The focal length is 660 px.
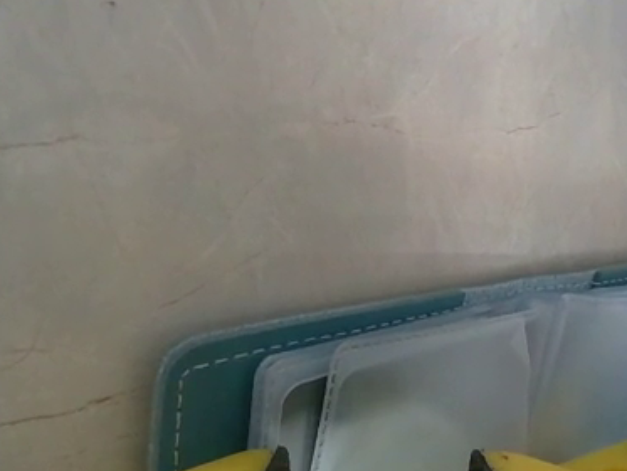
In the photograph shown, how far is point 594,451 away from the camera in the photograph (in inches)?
6.08

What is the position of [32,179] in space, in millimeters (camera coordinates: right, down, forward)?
(-32, -6, 78)

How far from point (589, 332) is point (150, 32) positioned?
11.6 cm

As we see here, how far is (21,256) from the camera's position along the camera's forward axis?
0.080 metres

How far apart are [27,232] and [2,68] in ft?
0.061

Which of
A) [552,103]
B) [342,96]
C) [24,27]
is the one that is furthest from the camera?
[552,103]

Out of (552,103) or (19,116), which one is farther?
(552,103)

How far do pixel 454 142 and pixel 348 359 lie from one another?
0.042 meters

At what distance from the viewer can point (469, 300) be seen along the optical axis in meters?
0.127

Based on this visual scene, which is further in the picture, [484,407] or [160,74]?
[484,407]

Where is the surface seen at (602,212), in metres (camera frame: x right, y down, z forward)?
(0.067, -0.005, 0.148)

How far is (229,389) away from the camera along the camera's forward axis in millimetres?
98

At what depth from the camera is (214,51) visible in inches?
3.39

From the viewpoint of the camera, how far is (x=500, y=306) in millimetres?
131

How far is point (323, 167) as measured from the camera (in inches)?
3.95

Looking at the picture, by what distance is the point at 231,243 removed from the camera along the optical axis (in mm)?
95

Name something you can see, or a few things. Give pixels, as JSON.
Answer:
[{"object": "clear sleeve", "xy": [427, 421]}]
